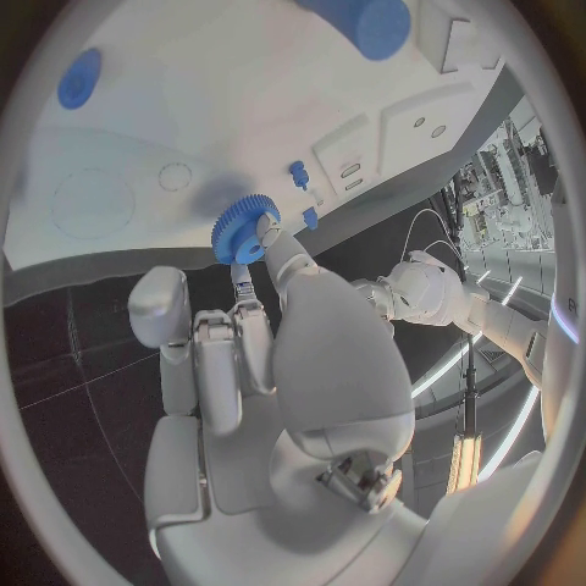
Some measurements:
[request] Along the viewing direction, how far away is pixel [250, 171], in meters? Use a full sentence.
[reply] The distance from the camera to pixel [250, 171] is 0.118 m.
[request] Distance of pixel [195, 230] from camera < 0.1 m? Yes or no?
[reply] No.
